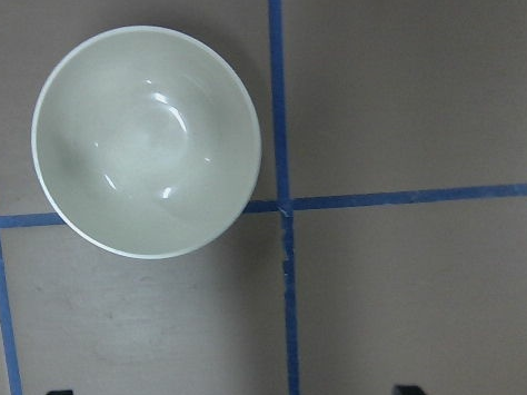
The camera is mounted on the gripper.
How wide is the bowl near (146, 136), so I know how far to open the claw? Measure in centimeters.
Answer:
Just about 15.7 cm.
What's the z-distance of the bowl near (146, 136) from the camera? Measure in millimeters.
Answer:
Roughly 406 mm.
